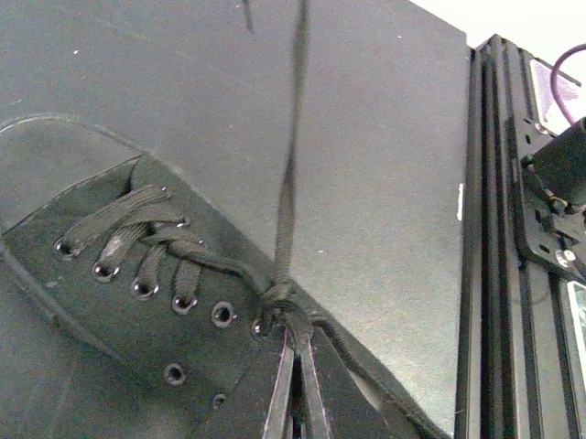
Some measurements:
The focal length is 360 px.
Question: How far off is the surface at x=146, y=285 from whoever took this picture?
Answer: approx. 134 mm

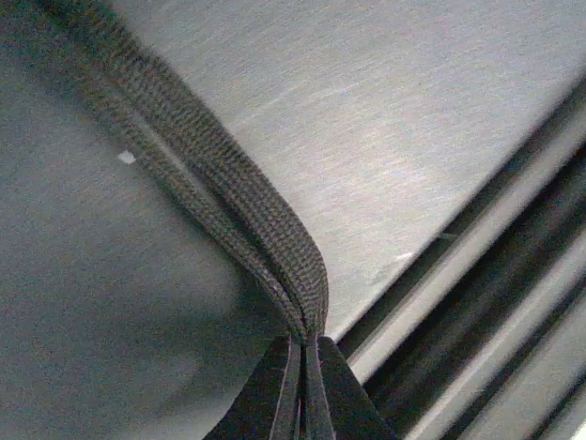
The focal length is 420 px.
Question: How far off is the surface at x=330, y=360 from whoever took this picture?
Answer: approx. 78 mm

